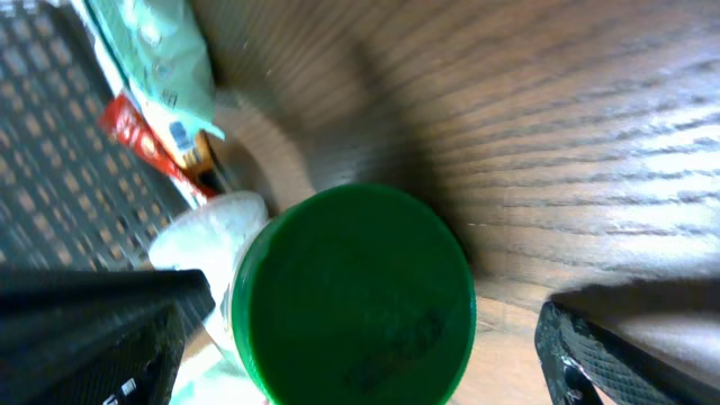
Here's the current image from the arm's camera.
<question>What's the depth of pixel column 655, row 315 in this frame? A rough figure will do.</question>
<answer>Around 0.07 metres.</answer>
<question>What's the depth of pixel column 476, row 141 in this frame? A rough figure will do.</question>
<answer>Around 0.09 metres.</answer>
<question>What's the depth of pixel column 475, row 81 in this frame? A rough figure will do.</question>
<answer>Around 0.08 metres.</answer>
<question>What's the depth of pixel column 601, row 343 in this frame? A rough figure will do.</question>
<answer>Around 0.07 metres.</answer>
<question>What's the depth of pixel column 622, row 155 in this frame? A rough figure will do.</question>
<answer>Around 0.06 metres.</answer>
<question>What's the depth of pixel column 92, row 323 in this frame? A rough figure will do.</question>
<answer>Around 0.11 metres.</answer>
